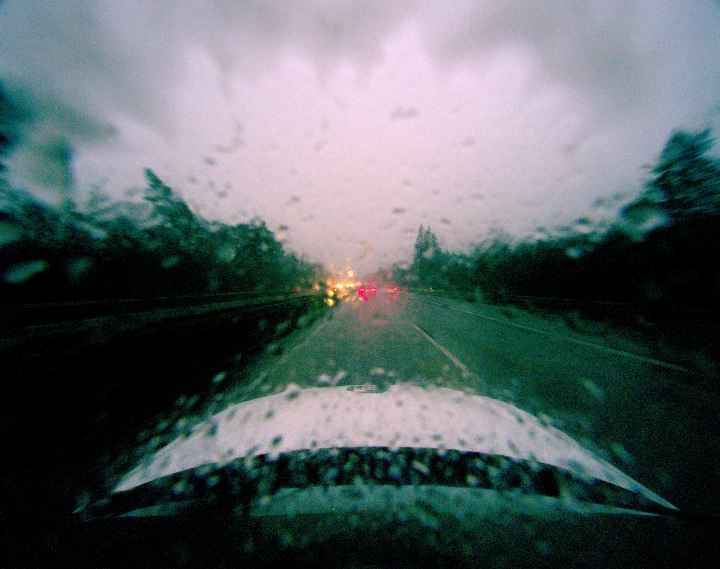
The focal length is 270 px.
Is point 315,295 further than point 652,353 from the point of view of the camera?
Yes

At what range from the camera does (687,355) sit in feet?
18.0

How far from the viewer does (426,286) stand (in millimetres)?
41864

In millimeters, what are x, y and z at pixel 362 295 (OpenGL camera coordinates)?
(-252, -1259, -27139)

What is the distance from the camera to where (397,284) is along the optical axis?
4163 centimetres

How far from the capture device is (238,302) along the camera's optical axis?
868cm

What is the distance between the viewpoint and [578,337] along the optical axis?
23.9 feet

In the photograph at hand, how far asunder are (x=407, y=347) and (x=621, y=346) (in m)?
4.94

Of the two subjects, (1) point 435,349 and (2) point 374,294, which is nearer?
(1) point 435,349

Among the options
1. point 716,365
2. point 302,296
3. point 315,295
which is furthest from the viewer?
point 315,295

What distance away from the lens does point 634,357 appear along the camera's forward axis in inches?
220

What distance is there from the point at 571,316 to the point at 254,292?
13.9 metres

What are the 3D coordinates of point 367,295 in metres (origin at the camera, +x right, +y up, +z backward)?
(0.29, -1.25, -27.06)

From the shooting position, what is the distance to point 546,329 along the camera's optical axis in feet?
29.2

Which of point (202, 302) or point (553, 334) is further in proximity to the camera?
point (553, 334)

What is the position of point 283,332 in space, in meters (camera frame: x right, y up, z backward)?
(-2.64, -1.57, -8.67)

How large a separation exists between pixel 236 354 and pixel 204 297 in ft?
6.06

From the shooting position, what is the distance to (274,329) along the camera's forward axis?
26.0 feet

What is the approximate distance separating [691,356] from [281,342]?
362 inches

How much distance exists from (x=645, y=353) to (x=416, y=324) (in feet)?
20.0

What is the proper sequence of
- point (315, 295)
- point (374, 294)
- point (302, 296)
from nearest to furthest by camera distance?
point (302, 296) < point (315, 295) < point (374, 294)

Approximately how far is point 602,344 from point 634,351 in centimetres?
83

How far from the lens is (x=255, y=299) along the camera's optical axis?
10104 millimetres
